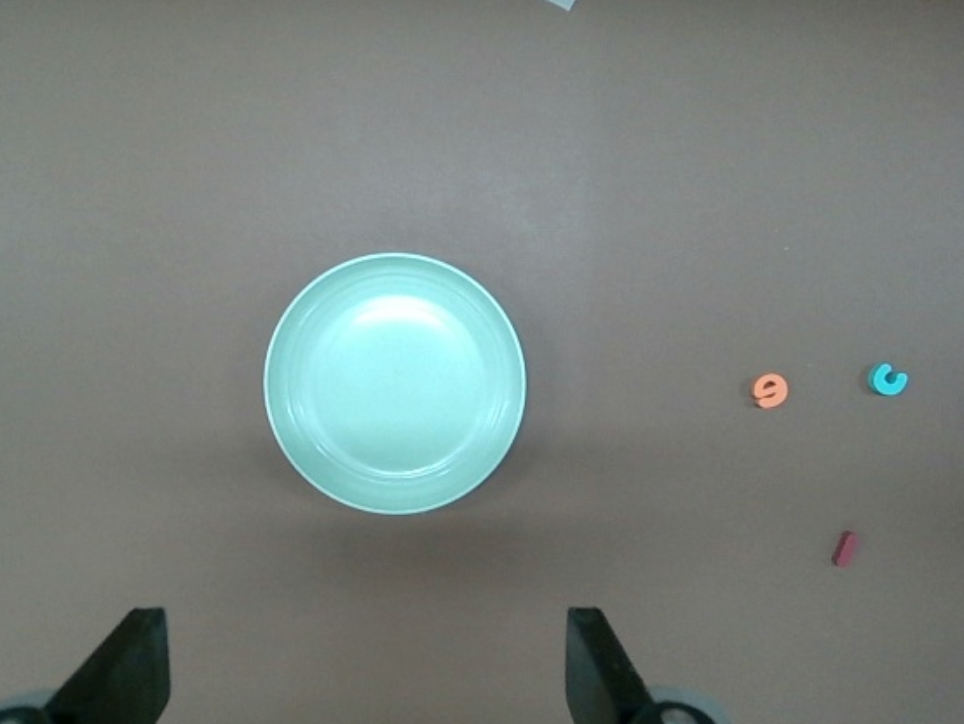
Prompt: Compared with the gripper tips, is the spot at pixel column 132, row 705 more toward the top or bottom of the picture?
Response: Bottom.

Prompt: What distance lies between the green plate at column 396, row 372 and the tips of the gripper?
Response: Approximately 371 mm.

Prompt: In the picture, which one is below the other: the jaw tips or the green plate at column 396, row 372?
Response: The jaw tips.

